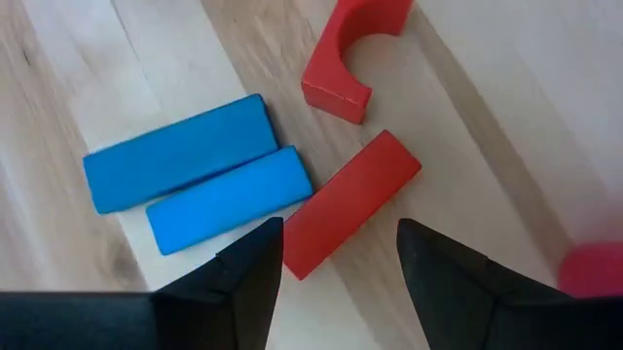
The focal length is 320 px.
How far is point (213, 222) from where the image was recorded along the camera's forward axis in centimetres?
14.2

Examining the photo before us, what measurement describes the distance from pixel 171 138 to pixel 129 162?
2.3 cm

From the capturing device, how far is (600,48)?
6.17 inches

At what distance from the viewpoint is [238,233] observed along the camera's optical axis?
0.156m

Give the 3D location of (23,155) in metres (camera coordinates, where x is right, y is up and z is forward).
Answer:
(-0.153, 0.012, 0.164)

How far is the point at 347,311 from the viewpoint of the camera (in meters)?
0.151

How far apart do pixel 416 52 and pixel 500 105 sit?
0.050 m

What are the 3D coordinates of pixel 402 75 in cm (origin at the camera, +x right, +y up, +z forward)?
(4.5, 5.2, 16.0)

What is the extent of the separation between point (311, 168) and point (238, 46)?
7.5cm

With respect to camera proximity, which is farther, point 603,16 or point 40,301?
point 603,16

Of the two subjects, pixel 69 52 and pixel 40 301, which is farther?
pixel 69 52

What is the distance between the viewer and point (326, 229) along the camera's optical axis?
5.51 inches

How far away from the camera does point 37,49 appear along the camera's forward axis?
169 mm

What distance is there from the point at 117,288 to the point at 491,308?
0.167 m

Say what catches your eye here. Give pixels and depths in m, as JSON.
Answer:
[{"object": "red bar", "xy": [351, 202], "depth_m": 0.141}]

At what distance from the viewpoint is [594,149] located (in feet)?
0.501

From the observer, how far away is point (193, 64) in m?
0.165

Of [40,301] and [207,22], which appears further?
[207,22]
